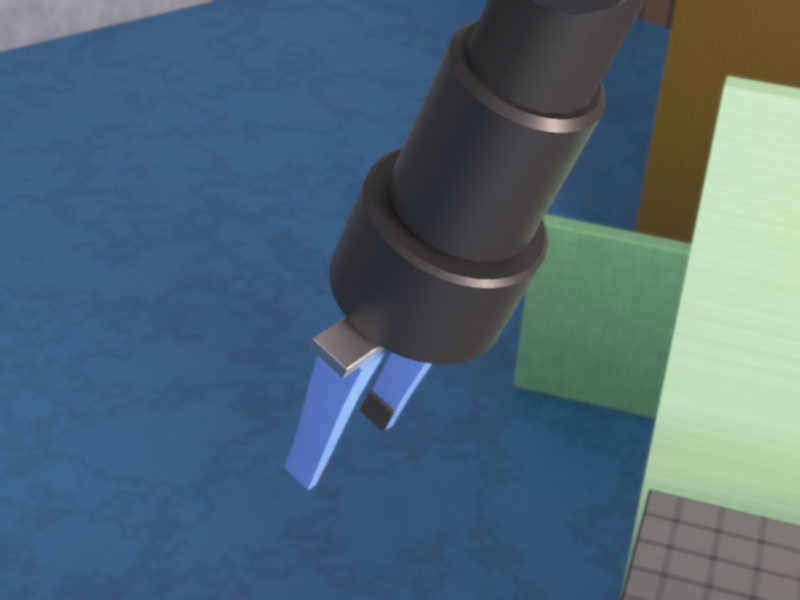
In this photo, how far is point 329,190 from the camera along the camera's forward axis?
9.151ft

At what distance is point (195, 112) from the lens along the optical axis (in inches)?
120.17

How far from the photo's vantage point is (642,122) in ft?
10.42

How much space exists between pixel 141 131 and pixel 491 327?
2512 mm

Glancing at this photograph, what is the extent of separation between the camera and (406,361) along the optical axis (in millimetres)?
622

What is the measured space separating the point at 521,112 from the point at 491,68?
0.057 feet

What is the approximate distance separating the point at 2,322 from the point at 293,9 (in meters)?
1.56

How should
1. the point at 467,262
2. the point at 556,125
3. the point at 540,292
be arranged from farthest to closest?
the point at 540,292, the point at 467,262, the point at 556,125

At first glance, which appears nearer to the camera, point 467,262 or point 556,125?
point 556,125

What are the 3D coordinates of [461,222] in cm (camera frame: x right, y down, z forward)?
(2.1, -2.7, 49.5)

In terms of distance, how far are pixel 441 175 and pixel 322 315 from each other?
6.296 ft

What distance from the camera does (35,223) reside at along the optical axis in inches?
102.22

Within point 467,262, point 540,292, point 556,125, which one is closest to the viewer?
point 556,125

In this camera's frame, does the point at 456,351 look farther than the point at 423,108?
Yes

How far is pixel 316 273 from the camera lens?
8.255 ft

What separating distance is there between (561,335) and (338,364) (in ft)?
5.52

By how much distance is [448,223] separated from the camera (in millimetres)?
497

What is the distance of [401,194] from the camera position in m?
0.51

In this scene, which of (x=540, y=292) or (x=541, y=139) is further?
(x=540, y=292)

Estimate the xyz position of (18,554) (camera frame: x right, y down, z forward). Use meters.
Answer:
(-0.494, 0.330, 1.855)

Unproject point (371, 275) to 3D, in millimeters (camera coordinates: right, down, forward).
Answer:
(-10, -9, 520)

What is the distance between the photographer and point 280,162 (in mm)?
2878

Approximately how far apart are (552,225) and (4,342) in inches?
34.78
